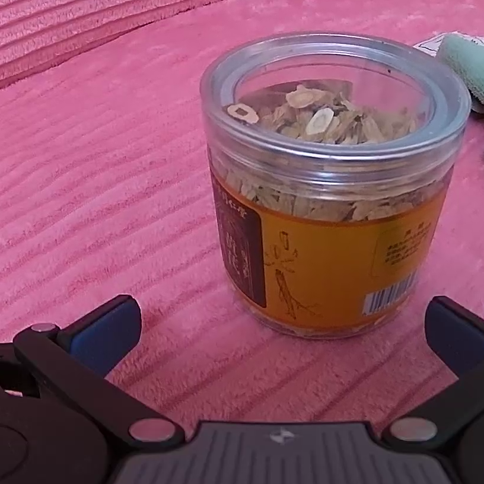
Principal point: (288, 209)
Write the position of the seed-filled jar relative to the camera as x, y, z, in meters, using the axes x right, y up, z backward. Answer: [0.009, 0.033, -0.156]
